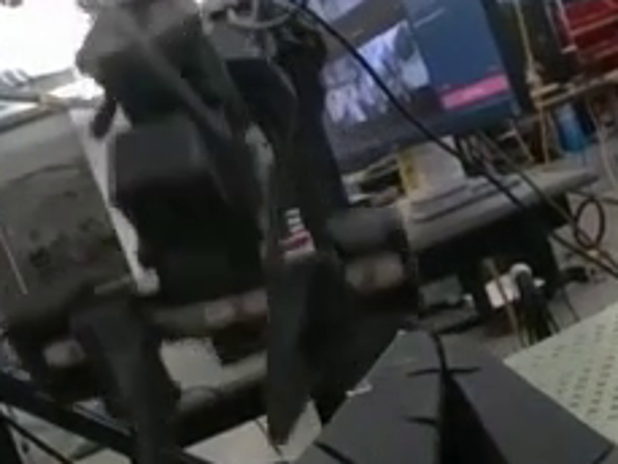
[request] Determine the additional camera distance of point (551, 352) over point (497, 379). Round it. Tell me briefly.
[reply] That's about 42 cm.
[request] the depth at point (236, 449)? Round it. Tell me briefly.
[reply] Depth: 106 cm.
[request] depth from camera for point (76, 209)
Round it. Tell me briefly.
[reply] The camera is 477 cm from point (76, 209).
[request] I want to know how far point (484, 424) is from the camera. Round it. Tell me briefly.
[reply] Point (484, 424) sits about 8 cm away.
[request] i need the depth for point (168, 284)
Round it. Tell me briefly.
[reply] The depth is 40 cm.
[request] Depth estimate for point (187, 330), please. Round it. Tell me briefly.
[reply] Close to 40 cm.
